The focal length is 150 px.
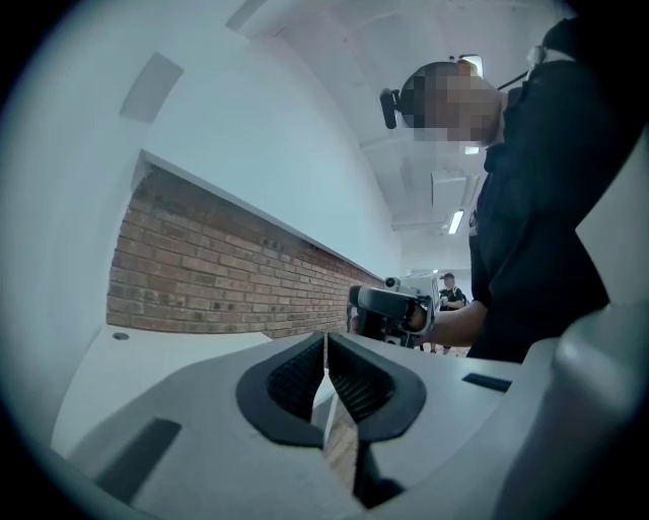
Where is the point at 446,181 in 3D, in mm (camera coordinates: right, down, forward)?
(1822, -1101, 1779)

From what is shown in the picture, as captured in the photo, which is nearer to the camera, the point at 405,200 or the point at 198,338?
the point at 198,338

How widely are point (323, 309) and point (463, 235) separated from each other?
4134 millimetres

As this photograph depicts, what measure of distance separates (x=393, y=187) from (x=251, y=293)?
9.561 ft

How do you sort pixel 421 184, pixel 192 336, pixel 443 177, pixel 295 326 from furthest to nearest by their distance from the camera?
pixel 421 184 → pixel 443 177 → pixel 295 326 → pixel 192 336

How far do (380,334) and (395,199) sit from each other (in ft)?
10.933

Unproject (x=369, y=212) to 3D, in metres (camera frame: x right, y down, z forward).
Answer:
(0.661, -0.615, 2.102)

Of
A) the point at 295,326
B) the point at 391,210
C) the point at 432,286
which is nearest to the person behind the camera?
the point at 432,286

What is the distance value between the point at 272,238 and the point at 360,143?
1.955 meters

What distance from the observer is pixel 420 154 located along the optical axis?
1.821m

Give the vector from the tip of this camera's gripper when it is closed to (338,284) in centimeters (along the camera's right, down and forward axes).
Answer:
(15.5, 26.6, 154.8)

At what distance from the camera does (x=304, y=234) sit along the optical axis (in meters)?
1.019

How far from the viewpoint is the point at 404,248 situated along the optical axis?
4138 millimetres

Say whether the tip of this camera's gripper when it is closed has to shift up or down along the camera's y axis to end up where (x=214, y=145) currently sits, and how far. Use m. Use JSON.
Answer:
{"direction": "up", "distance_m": 0.545}

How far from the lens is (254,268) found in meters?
0.867

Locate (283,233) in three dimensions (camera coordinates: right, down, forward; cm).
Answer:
(-28.1, -16.0, 105.6)

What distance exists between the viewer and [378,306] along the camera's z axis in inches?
6.80

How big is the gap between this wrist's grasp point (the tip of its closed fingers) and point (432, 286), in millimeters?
197

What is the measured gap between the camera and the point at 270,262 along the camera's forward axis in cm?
96.4

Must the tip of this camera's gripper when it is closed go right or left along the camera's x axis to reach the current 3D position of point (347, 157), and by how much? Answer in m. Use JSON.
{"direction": "right", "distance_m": 0.266}

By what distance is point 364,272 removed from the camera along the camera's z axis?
230.6 cm

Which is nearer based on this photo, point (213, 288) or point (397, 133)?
point (213, 288)

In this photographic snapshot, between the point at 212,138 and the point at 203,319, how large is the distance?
2.787ft

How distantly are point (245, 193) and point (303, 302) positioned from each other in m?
0.891

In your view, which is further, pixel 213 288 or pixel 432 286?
pixel 213 288

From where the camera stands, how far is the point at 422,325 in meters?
0.191

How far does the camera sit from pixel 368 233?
2.051 meters
